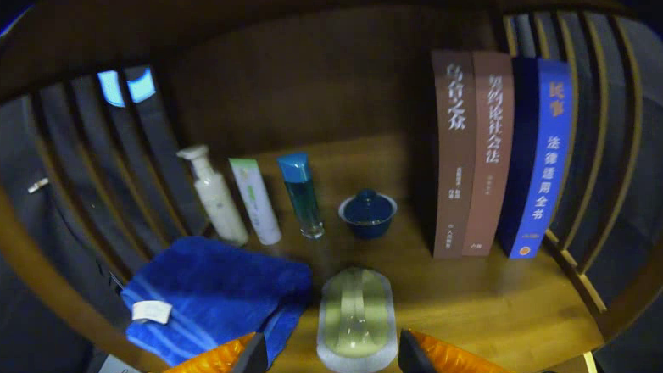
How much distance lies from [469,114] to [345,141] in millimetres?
218

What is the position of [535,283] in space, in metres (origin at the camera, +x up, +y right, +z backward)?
(-0.115, 0.234, -0.234)

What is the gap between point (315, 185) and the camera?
1.491 ft

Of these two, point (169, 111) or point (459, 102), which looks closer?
point (459, 102)

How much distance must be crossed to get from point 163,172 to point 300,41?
28.9 cm

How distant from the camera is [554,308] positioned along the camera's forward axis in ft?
0.64

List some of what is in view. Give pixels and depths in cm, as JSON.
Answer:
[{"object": "desk", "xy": [504, 308], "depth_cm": 21.7}, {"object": "blue towel", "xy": [215, 296], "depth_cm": 22.6}, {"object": "soap dish", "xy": [356, 321], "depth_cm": 19.2}]

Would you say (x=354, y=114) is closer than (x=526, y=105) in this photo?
No

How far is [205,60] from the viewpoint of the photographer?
1.147 feet

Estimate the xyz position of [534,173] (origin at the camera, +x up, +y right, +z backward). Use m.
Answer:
(0.024, 0.198, -0.220)

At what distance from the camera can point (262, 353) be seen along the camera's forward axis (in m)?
0.12

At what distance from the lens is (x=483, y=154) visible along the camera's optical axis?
0.24m

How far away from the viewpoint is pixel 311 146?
42.0cm

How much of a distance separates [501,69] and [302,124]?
28.5 centimetres

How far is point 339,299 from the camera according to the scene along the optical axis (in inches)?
8.98

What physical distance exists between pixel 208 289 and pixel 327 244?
17.8 cm

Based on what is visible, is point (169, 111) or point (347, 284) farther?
point (169, 111)

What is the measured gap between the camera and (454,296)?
25.1 centimetres
